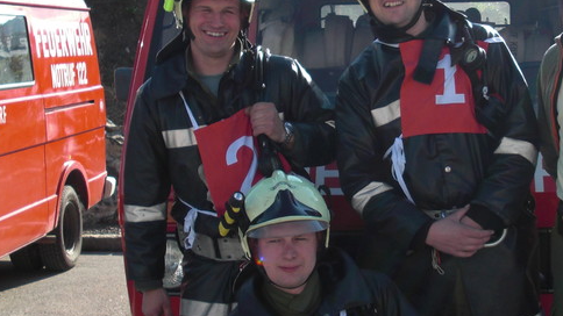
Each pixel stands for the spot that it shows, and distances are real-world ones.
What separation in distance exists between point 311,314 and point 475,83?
3.22 ft

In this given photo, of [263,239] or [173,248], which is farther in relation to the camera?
[173,248]

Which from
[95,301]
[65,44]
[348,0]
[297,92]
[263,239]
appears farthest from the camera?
[65,44]

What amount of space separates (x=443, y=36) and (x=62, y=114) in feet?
17.5

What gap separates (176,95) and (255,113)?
0.33 m

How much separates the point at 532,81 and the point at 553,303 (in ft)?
4.40

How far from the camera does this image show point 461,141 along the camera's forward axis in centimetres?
299

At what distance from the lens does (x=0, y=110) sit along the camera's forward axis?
661 cm

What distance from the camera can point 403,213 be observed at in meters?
2.93

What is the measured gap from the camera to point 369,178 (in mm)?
3078

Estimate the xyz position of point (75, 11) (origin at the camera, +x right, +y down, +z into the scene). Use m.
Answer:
(-1.94, -1.40, 8.49)

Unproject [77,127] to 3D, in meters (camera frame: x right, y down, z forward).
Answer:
(-1.83, -0.28, 8.11)

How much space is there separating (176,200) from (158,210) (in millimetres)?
105

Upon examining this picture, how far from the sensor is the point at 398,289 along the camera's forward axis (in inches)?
114

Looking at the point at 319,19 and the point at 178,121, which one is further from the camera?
the point at 319,19

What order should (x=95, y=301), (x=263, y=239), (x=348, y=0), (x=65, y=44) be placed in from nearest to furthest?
(x=263, y=239) → (x=348, y=0) → (x=95, y=301) → (x=65, y=44)

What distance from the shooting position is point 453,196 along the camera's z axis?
3003 millimetres

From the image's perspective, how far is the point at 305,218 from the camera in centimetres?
274

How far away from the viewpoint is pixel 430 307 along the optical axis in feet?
10.00

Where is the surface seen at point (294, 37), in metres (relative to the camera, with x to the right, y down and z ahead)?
(0.07, -0.64, 4.66)

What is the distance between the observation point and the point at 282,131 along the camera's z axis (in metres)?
3.06

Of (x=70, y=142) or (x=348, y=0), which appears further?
(x=70, y=142)

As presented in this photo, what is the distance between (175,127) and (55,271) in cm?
507
